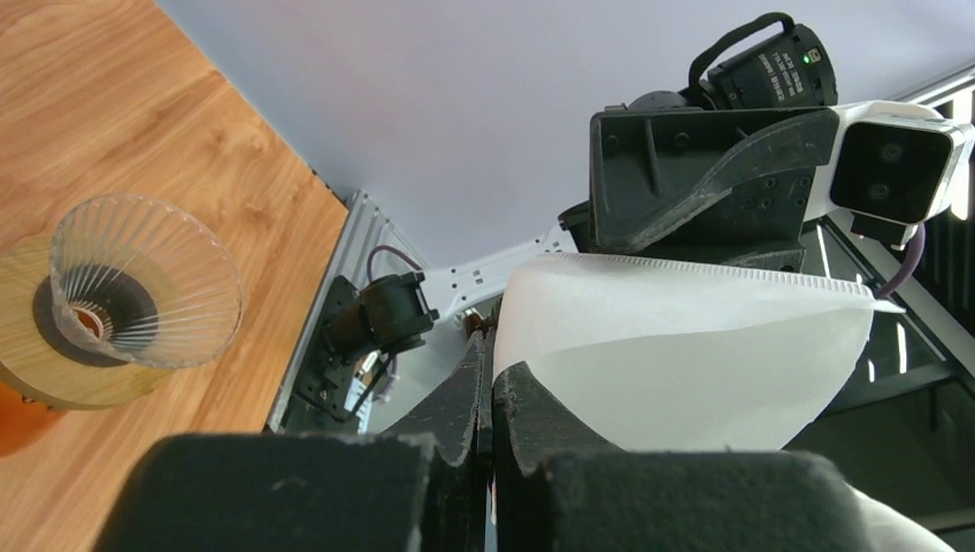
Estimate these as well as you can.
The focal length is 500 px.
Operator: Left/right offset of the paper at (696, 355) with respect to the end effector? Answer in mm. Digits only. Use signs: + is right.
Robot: 59
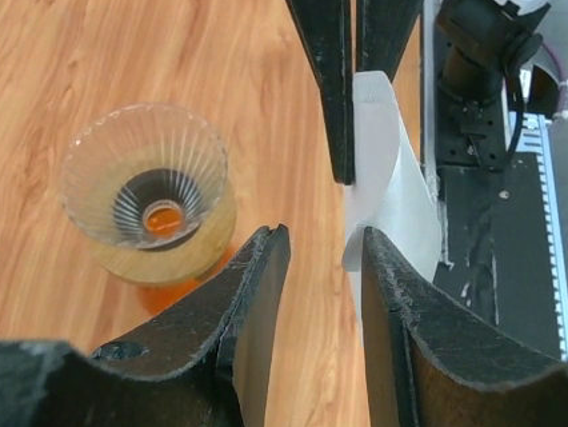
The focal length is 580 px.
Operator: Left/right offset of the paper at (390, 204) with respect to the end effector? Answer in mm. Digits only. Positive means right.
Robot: 21
